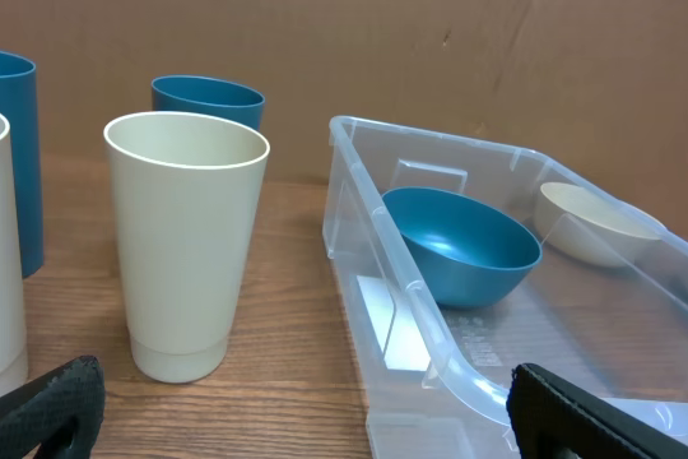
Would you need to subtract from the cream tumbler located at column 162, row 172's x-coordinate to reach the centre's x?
no
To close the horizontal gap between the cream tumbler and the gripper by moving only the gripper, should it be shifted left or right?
left
